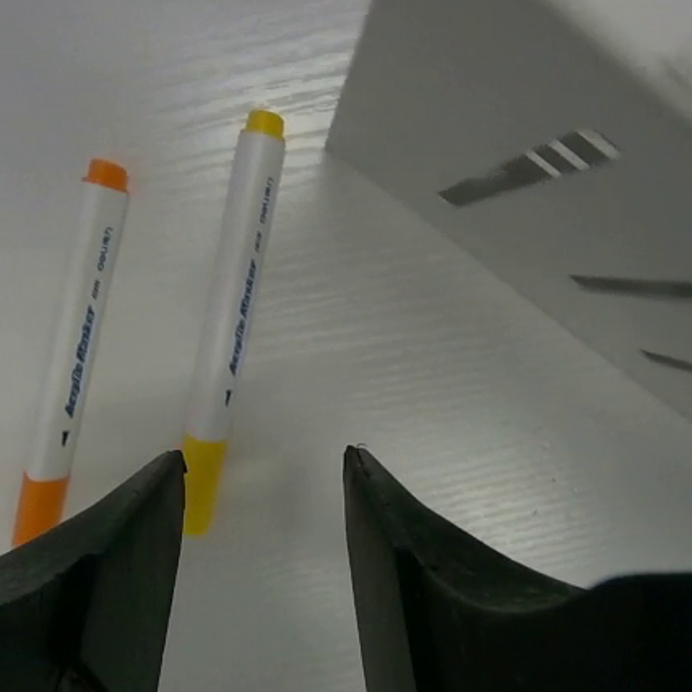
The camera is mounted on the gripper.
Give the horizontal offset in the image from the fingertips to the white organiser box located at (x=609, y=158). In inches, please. right: 1.8
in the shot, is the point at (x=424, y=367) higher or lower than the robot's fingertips higher
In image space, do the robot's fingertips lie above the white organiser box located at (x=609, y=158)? no
